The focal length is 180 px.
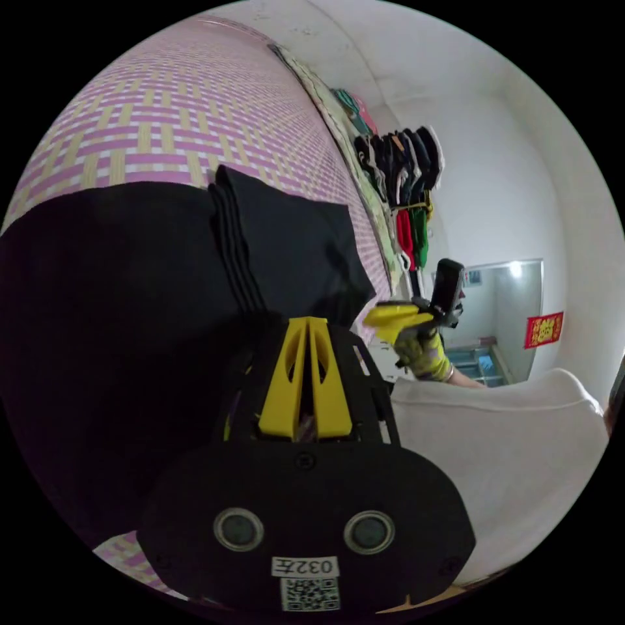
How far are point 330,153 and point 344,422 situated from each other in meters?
0.897

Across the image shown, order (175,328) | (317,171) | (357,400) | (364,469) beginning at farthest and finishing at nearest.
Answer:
(317,171) > (175,328) > (357,400) > (364,469)

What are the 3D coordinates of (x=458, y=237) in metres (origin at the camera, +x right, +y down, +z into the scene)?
(1.824, -1.015, 1.730)

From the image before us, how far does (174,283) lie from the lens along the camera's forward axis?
134 millimetres

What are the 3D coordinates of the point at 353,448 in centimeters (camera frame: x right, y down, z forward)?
(1.3, 4.2, 5.0)

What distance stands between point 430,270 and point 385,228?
5.774 ft

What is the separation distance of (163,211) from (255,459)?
205 mm

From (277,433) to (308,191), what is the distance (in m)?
0.451

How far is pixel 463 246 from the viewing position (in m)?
1.754

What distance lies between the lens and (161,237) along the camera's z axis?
4.77 inches

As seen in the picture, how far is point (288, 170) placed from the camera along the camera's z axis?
30.9 cm

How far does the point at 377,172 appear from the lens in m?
0.817

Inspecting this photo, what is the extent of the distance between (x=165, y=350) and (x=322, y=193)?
488mm

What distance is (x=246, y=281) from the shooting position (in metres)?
0.192

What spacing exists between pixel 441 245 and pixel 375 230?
1.766 metres

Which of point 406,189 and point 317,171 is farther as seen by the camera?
point 406,189

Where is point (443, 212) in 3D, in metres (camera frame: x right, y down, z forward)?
(1.584, -1.289, 1.677)

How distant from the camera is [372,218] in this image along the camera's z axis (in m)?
0.822

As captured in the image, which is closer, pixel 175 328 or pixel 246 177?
pixel 175 328

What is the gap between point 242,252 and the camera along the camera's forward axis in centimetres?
18.9

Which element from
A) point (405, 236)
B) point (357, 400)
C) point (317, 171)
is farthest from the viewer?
point (405, 236)

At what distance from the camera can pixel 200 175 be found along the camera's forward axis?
0.154 metres

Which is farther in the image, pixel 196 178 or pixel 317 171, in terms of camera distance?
pixel 317 171
